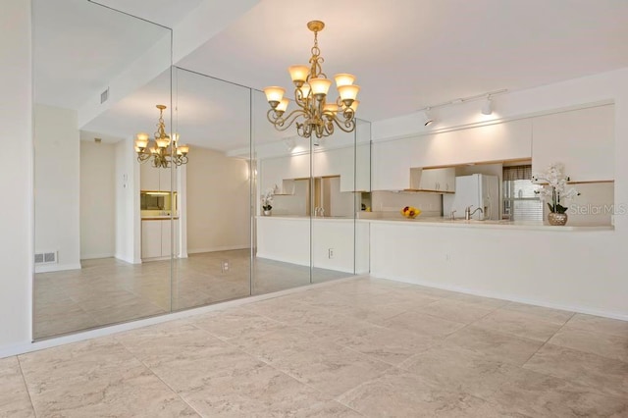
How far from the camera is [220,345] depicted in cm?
302

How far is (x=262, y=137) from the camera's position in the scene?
463cm

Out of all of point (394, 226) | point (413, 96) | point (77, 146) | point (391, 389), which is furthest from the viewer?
point (394, 226)

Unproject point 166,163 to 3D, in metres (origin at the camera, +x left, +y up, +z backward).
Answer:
(1.57, 0.49, -3.81)

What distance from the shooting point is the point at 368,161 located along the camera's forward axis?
6.37 m

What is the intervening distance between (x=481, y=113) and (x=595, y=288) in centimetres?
252

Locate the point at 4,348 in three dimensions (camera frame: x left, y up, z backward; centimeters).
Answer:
(240, -109, -278)

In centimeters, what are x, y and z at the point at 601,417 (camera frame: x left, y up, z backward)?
(-162, -118, -202)

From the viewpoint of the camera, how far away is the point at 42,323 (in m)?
3.02

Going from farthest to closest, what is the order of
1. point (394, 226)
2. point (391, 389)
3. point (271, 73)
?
point (394, 226) > point (271, 73) > point (391, 389)

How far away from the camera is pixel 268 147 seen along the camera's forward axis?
473 centimetres

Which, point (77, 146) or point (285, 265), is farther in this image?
point (285, 265)

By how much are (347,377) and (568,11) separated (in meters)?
3.19

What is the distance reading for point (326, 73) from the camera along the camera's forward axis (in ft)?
13.2

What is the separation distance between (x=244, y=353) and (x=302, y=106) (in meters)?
2.14

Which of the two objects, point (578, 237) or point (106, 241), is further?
point (578, 237)

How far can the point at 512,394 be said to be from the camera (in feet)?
7.39

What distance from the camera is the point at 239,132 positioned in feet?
14.9

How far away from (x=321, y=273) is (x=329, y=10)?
12.5 feet

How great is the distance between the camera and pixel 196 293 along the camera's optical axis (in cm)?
404

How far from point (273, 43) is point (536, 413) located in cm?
334

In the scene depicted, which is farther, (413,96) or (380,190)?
(380,190)

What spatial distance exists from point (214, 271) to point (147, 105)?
1941 mm
